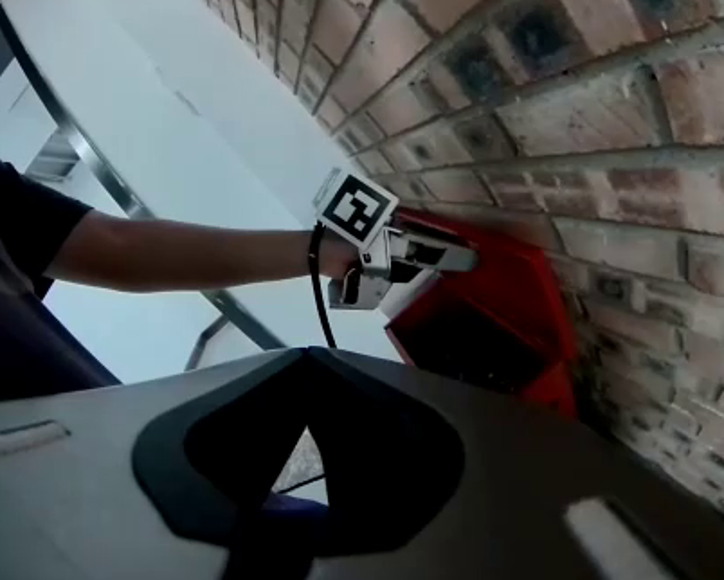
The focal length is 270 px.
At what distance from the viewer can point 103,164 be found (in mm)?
495

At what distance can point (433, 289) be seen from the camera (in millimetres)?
625

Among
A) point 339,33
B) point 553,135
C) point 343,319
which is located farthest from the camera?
point 343,319

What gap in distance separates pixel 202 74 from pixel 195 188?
31.9 cm

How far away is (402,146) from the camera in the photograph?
33.5 cm

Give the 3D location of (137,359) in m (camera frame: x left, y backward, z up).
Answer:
(2.399, -2.456, -0.922)

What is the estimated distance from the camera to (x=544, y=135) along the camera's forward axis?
0.548 ft

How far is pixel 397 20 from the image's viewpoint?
155 mm

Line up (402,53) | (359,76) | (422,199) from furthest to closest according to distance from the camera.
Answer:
(422,199) → (359,76) → (402,53)

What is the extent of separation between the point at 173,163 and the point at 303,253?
0.602 m

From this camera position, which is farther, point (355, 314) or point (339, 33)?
point (355, 314)

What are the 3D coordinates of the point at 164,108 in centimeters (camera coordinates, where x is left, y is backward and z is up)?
(53.7, -50.5, 47.6)

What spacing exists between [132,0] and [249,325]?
100.3 cm

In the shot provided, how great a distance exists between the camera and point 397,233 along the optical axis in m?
0.280

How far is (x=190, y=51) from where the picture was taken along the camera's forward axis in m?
0.362

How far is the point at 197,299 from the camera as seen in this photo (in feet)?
11.610

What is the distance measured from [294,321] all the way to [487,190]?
2.320ft

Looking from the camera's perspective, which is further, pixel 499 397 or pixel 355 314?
pixel 355 314

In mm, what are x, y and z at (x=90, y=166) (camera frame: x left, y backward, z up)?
(769, -481, 308)

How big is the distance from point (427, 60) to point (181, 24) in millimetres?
620

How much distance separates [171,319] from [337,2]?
168.81 inches

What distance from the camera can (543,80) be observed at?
12.9cm

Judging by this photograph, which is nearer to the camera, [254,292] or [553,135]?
[553,135]
